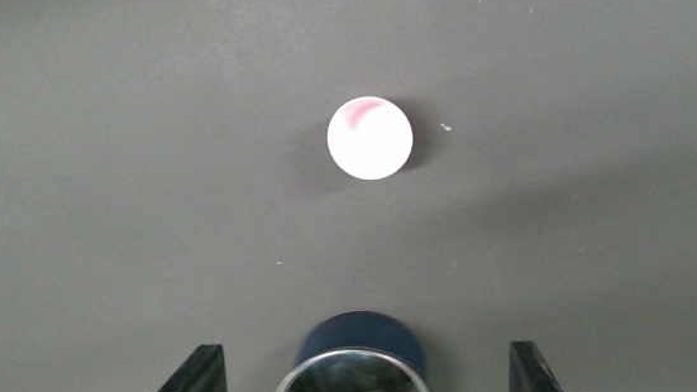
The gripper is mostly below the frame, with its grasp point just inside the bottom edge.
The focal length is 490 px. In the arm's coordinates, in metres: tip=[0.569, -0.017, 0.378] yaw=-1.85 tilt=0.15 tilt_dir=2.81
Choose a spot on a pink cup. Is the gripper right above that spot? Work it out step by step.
Pink cup: pixel (368, 138)
Where the gripper would land: (393, 164)
Gap right in the picture ≈ -0.021 m
Gap up in the picture ≈ 0.039 m
Picture right, in the arm's axes = (cos(yaw), sin(yaw)) = (cos(-1.85), sin(-1.85)) = (-0.276, -0.961)
Picture up, in the arm's axes = (-sin(yaw), cos(yaw)) = (0.961, -0.276)
Move = gap right × picture right + gap up × picture up = -0.021 × (-0.276, -0.961) + 0.039 × (0.961, -0.276) = (0.043, 0.009) m
Target = tip + move = (0.569, -0.017) + (0.043, 0.009) = (0.612, -0.008) m
Distance to move = √(0.043² + 0.009²) = 0.044 m
Lined up (within 0.02 m)? 0.044 ≥ 0.02, so no
